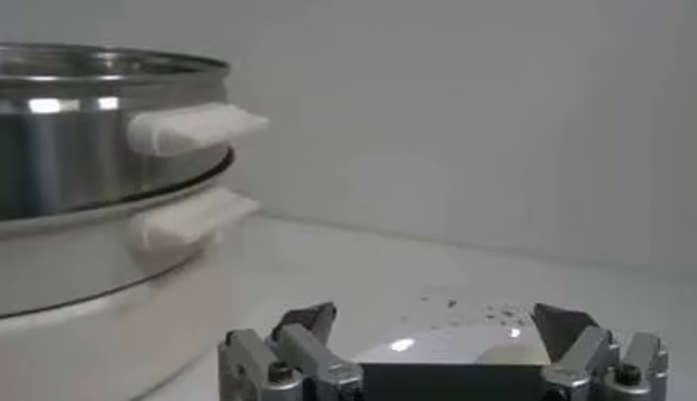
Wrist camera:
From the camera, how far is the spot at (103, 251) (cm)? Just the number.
29.9
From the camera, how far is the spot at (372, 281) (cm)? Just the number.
51.3
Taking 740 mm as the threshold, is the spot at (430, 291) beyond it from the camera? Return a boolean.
false
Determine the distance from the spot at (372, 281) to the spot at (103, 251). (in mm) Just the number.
269
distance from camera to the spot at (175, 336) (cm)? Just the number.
35.1
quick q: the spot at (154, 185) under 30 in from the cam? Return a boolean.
true
